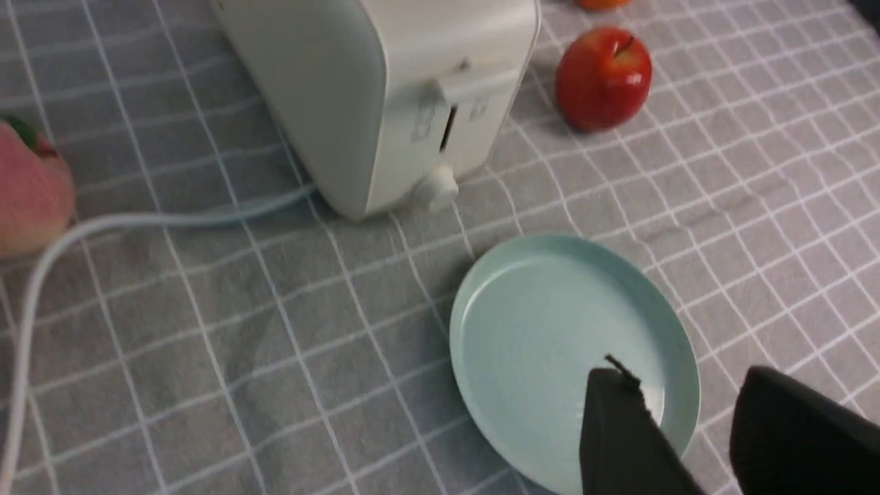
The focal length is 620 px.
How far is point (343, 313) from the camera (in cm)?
40.9
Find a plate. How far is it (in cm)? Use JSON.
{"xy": [557, 306], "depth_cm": 46.4}
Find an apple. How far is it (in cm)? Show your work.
Location: (603, 73)
Opposite edges: (603, 27), (603, 129)
Span in pixels = 129 - 27 = 102 px
True span ≈ 8.2 cm
Distance from the camera = focal length × true span / span in pixels = 620 × 8.2 / 102 = 49.8 cm
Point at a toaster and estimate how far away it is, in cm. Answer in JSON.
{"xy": [386, 74], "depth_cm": 31.4}
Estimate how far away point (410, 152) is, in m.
0.383
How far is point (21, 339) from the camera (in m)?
0.339
